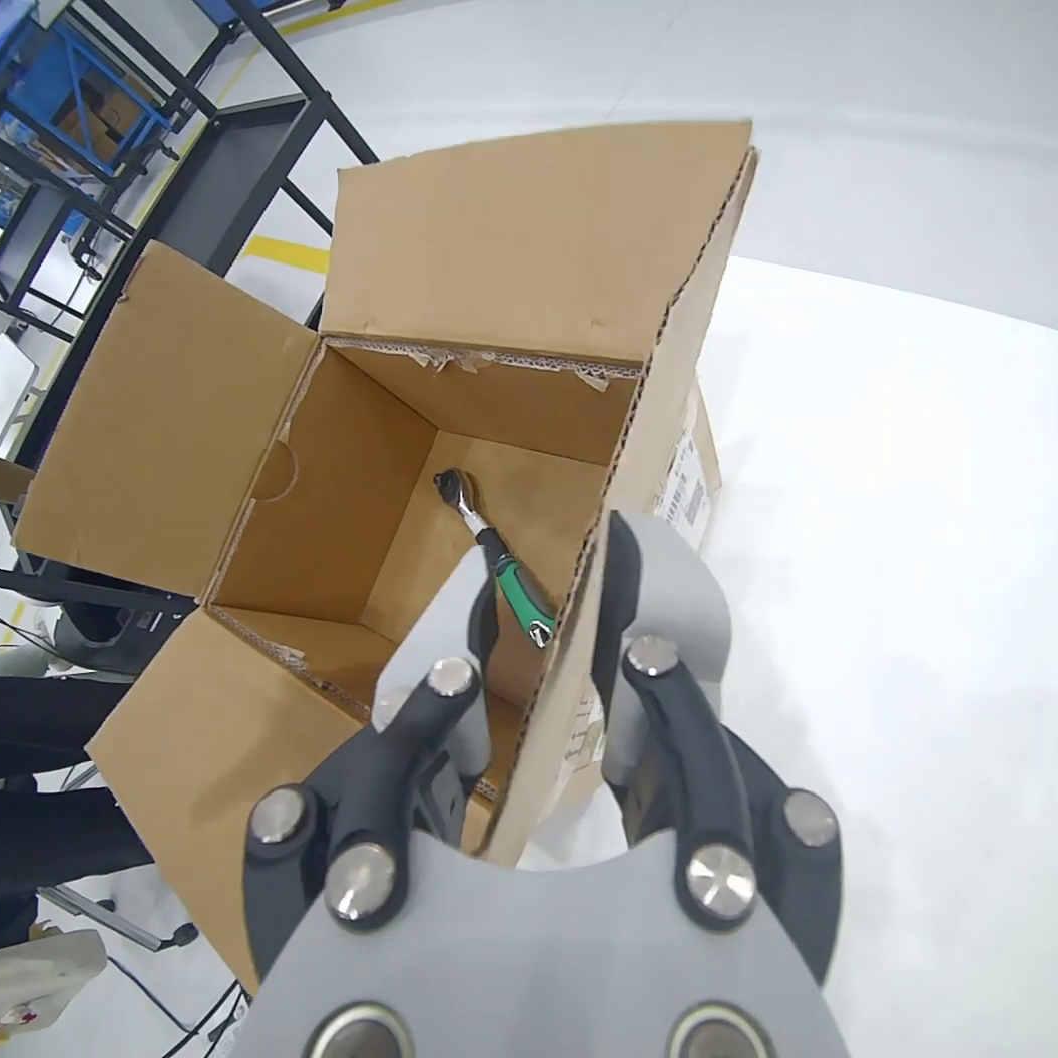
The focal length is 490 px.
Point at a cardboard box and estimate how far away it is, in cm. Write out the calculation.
Location: (518, 299)
Endpoints: (189, 910), (479, 144)
Span in pixels = √((479 − 189)² + (910 − 144)²) = 819 px
Actual span ≈ 46.3 cm
Depth = focal length × actual span ÷ span in pixels = 490 × 46.3 ÷ 819 = 27.7 cm
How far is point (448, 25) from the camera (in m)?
2.017
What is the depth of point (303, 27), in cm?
265.9
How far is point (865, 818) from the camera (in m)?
0.291
